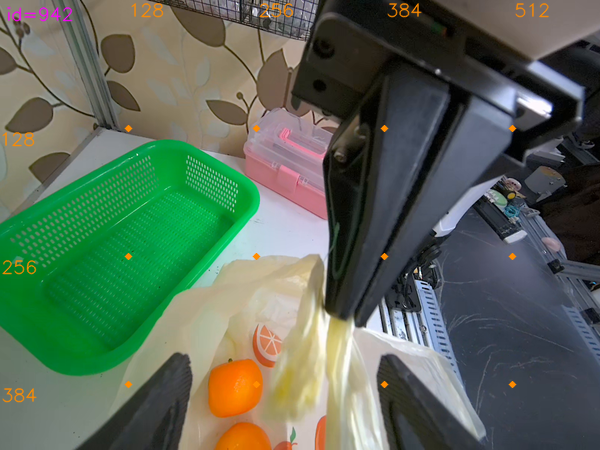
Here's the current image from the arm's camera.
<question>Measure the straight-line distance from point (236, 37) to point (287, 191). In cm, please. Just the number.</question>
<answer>34</answer>
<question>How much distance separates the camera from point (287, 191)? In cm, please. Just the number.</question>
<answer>60</answer>
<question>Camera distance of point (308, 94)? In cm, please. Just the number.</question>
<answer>13</answer>
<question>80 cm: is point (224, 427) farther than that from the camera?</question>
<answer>No</answer>
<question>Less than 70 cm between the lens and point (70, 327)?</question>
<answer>Yes</answer>
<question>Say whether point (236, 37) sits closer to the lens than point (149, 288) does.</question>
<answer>No</answer>
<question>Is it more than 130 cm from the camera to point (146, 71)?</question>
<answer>No</answer>
